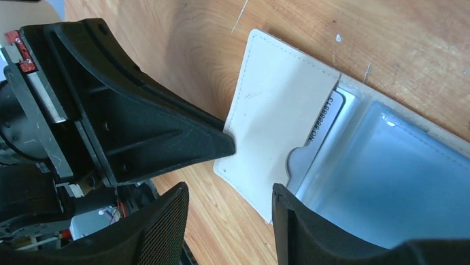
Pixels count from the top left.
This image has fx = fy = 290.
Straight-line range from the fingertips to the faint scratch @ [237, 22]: 10.5 centimetres.
